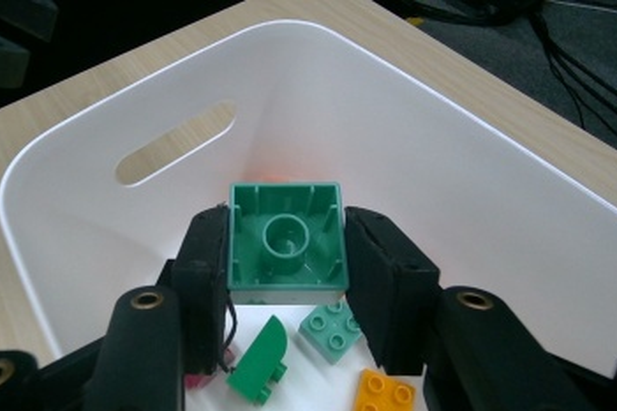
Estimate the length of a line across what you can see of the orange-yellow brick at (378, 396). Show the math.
Actual size ≈ 3.4 cm
Edges: (355, 396), (413, 396)
Size in pixels = 413 − 355 = 58 px
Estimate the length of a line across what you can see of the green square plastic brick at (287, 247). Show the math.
Actual size ≈ 3.1 cm
Edges: (287, 184), (287, 304)
Size in pixels = 304 − 184 = 120 px
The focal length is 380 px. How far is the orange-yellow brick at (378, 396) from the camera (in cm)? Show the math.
Depth = focal length × actual size / size in pixels = 380 × 3.4 / 58 = 22.3 cm
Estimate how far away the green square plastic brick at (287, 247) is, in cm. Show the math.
Depth = focal length × actual size / size in pixels = 380 × 3.1 / 120 = 9.8 cm
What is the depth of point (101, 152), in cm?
19.6
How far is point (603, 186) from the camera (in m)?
0.319
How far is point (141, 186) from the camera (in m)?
0.231
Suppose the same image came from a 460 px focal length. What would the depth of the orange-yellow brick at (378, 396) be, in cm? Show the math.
Depth = focal length × actual size / size in pixels = 460 × 3.4 / 58 = 27.0 cm
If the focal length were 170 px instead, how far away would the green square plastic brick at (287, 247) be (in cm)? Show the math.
Depth = focal length × actual size / size in pixels = 170 × 3.1 / 120 = 4.4 cm
